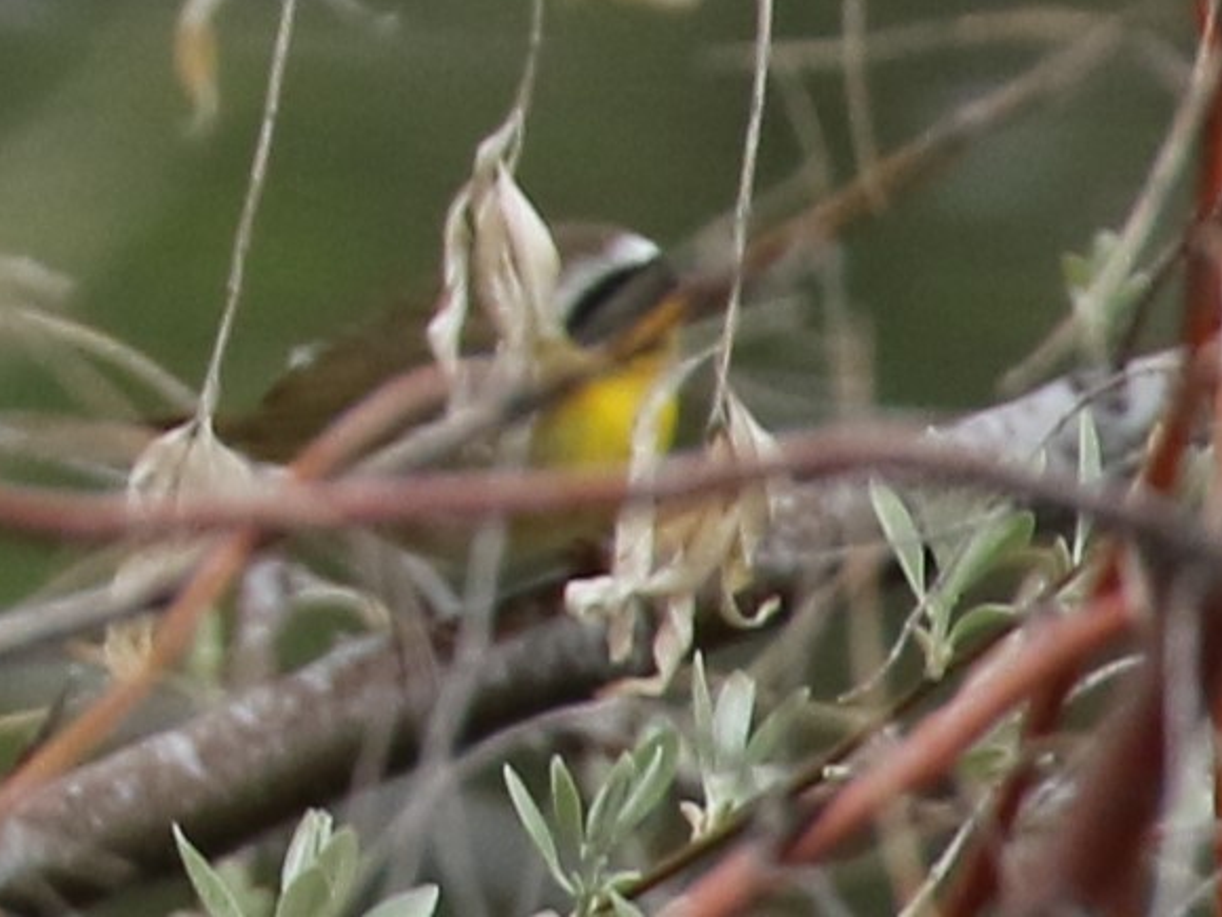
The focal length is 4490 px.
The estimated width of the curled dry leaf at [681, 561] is 0.024 m.
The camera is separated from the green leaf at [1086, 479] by 0.648 m.
